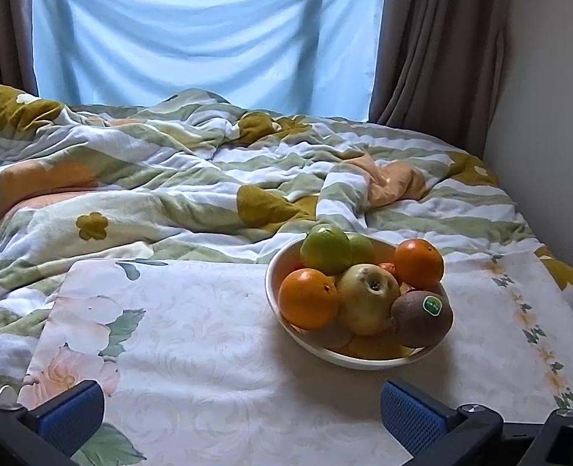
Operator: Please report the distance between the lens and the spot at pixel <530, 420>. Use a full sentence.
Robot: Seen from the camera, the spot at pixel <530, 420> lies at a depth of 35.1 centimeters.
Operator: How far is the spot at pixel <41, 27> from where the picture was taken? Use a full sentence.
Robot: The camera's distance to the spot at pixel <41, 27> comes out to 128.1 centimeters.
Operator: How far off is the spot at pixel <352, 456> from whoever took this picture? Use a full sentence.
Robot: The spot at pixel <352, 456> lies at roughly 31.2 centimeters from the camera.
